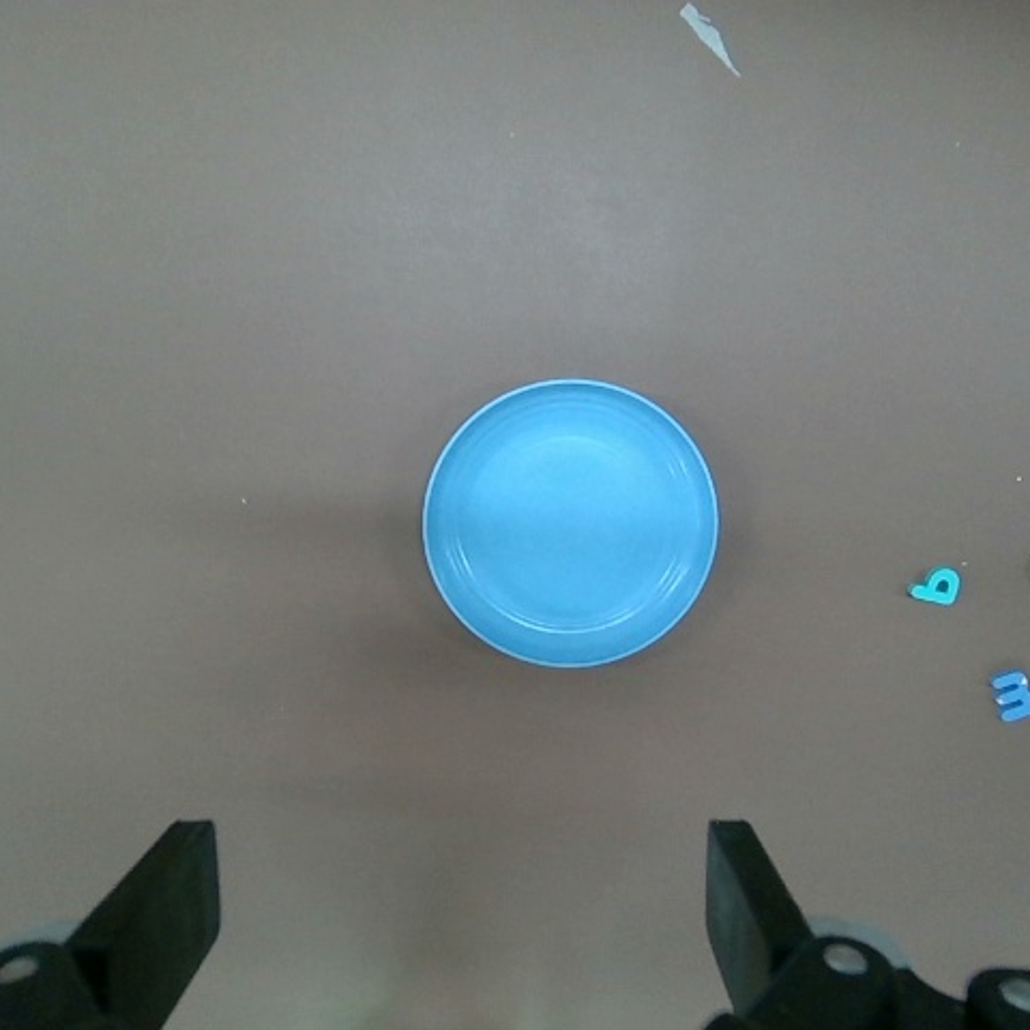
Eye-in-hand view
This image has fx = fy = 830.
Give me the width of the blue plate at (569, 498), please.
The blue plate at (569, 498) has a width of 19.7 cm.
